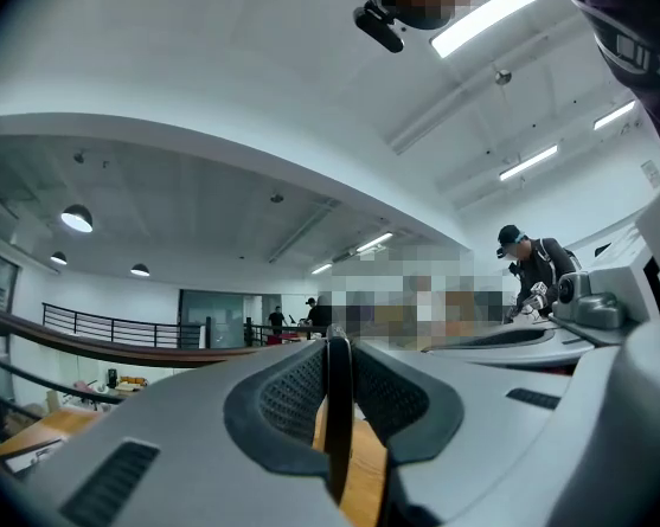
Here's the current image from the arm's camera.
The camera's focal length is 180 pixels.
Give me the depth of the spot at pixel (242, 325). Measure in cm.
676.8
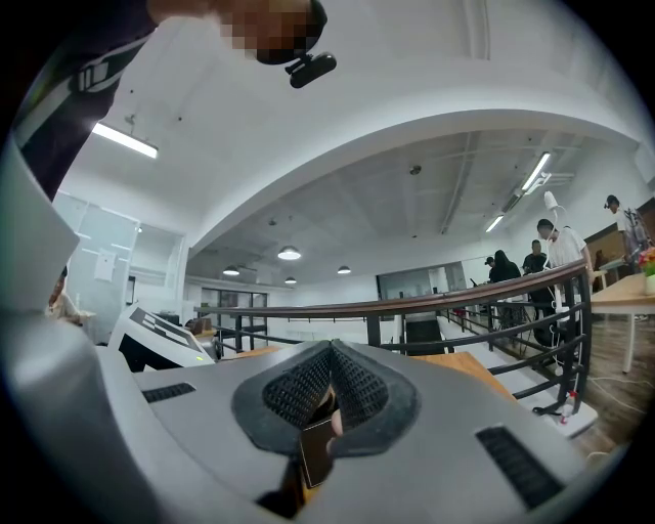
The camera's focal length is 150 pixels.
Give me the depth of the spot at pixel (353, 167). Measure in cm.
309.1
